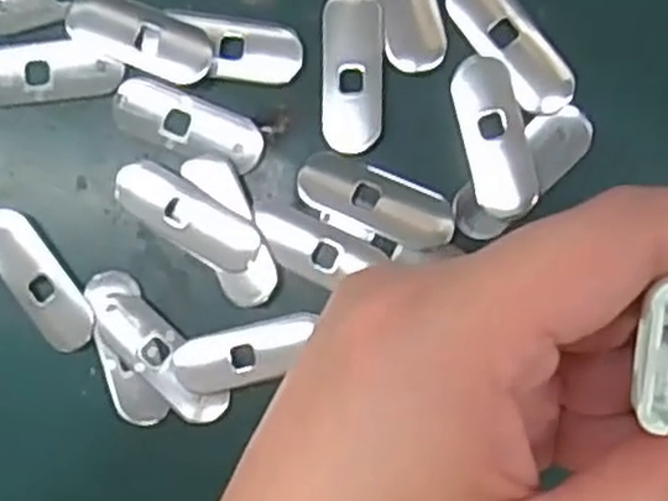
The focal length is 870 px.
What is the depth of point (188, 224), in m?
0.277
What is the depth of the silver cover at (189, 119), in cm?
27.8
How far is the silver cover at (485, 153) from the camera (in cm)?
26.9
